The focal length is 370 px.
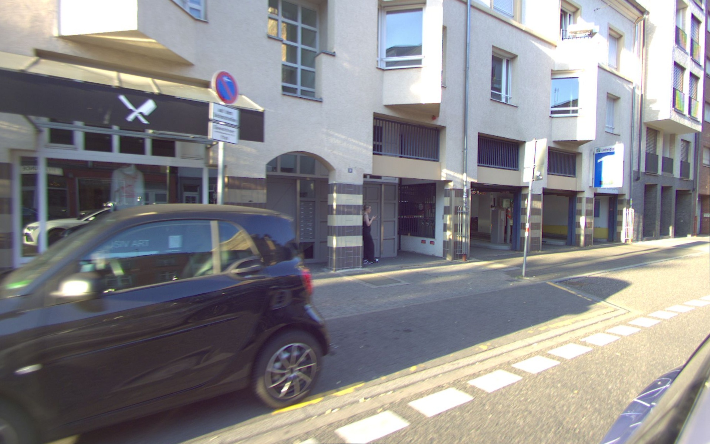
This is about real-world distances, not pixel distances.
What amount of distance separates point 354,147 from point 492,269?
4623mm

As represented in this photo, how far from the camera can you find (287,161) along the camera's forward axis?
1114 centimetres

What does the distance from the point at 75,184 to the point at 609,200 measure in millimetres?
22320

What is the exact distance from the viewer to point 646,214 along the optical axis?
65.4ft

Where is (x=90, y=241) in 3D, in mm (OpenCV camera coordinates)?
(-1748, 154, 2474)

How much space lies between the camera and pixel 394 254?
11417 millimetres

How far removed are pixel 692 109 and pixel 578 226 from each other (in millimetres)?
10215

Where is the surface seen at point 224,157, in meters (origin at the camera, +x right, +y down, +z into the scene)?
(-2.47, -1.14, 7.21)

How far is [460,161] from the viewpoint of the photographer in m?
10.9

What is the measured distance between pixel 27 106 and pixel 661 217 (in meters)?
25.5

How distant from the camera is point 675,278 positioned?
28.0ft

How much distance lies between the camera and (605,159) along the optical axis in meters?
14.8

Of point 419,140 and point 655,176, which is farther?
point 655,176

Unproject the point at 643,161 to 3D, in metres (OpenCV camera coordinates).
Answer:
(14.47, -2.68, 18.10)

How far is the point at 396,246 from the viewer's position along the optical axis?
11.5 m

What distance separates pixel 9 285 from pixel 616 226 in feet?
70.6

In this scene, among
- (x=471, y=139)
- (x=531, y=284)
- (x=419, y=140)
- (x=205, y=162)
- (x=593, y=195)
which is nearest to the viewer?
(x=205, y=162)

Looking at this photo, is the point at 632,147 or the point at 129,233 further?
the point at 632,147

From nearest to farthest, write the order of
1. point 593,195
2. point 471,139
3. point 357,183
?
1. point 357,183
2. point 471,139
3. point 593,195

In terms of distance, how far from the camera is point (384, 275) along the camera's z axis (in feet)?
27.6

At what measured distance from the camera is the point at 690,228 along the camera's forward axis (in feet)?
74.6

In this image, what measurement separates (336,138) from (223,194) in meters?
2.88
